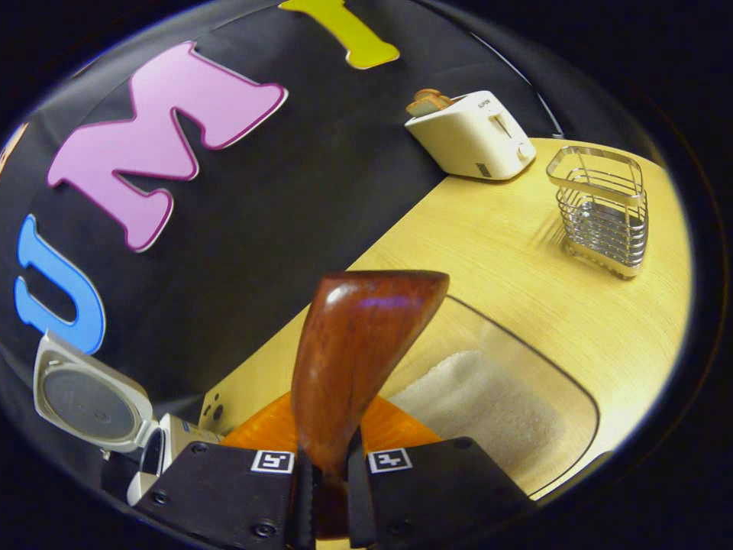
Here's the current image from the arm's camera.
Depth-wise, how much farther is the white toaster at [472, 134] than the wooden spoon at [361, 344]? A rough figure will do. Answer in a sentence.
The white toaster at [472, 134] sits deeper in the scene than the wooden spoon at [361, 344], by 22 cm.
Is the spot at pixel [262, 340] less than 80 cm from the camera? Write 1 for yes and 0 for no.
1
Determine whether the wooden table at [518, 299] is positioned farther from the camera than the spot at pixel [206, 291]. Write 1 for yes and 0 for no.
0
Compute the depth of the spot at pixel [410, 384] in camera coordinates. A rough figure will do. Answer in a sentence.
Measured from the camera, the spot at pixel [410, 384] is 23 cm away.
